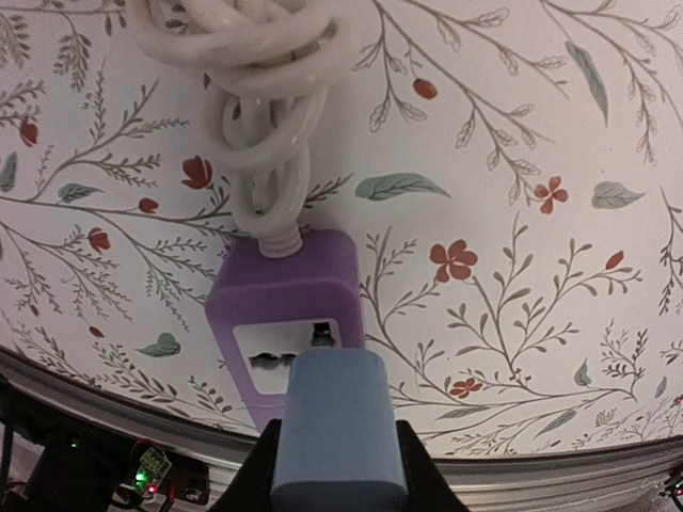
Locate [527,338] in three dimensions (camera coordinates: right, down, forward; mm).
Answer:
(90, 42, 154)

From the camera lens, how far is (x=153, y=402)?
0.179m

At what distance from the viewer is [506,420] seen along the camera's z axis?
18.5 centimetres

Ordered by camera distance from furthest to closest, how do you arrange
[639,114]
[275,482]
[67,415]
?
[67,415]
[639,114]
[275,482]

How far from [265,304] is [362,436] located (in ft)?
0.168

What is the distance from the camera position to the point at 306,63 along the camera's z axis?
69 mm

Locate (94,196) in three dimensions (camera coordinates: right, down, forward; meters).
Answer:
(-0.096, -0.021, 0.121)

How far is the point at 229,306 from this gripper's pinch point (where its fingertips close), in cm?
5.0

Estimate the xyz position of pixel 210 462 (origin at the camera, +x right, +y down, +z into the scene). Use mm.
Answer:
(-87, 145, 210)

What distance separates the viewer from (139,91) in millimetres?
103

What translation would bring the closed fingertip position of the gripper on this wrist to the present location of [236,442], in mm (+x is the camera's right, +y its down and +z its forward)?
(-66, 71, 114)

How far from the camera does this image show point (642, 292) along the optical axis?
0.143 metres

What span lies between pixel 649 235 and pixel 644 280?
0.027 meters

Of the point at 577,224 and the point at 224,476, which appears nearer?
the point at 577,224

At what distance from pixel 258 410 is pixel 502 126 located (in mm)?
136

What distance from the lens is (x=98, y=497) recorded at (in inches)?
6.81

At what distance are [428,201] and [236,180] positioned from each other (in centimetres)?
6.4

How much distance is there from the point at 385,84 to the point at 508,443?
0.224 m

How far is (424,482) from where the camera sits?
6.3 centimetres

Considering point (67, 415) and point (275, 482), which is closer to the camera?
point (275, 482)

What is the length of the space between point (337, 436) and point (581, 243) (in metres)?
0.126

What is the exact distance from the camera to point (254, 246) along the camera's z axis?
4.78 inches

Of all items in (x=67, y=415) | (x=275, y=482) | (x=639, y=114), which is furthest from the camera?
(x=67, y=415)

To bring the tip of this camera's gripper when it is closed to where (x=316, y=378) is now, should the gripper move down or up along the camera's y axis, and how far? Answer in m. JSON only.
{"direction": "up", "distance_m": 0.022}

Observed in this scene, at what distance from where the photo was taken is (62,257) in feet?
0.439

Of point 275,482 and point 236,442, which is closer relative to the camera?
point 275,482

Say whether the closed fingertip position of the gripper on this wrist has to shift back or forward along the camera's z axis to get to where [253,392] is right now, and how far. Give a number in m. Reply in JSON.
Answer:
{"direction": "forward", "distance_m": 0.032}
